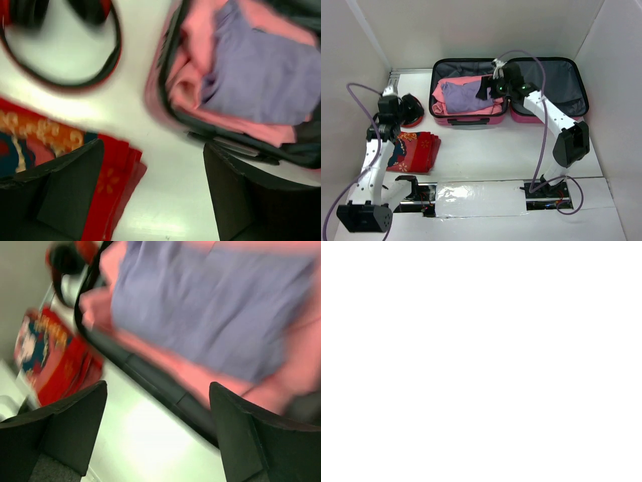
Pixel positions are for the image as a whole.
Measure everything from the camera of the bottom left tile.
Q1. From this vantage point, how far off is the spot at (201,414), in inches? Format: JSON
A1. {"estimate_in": 10.3}

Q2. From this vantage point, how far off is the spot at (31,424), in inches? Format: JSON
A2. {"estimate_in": 2.7}

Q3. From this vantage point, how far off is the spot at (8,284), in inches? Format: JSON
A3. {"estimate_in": 21.8}

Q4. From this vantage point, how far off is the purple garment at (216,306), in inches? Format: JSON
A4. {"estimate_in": 9.9}

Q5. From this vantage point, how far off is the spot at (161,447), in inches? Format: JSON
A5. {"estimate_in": 15.2}

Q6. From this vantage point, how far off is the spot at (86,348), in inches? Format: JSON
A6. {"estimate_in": 17.6}

